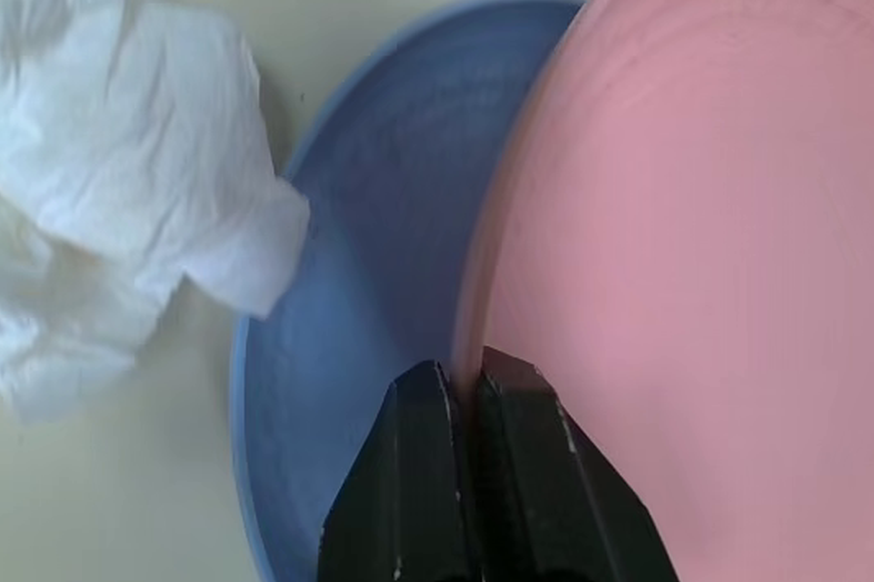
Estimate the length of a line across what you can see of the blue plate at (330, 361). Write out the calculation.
Real span ≈ 14.9 cm
Edges: (255, 564), (464, 5)
Span in pixels = sqrt((464 - 255)^2 + (564 - 5)^2) = 597 px
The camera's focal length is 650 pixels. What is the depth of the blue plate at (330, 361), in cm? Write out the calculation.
Depth = focal length * real span / span in pixels = 650 * 14.9 / 597 = 16.2 cm
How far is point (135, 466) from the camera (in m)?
0.136
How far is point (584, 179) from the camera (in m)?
0.118
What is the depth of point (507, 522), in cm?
6.6
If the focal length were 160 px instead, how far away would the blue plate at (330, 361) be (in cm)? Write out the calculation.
Depth = focal length * real span / span in pixels = 160 * 14.9 / 597 = 4.0 cm
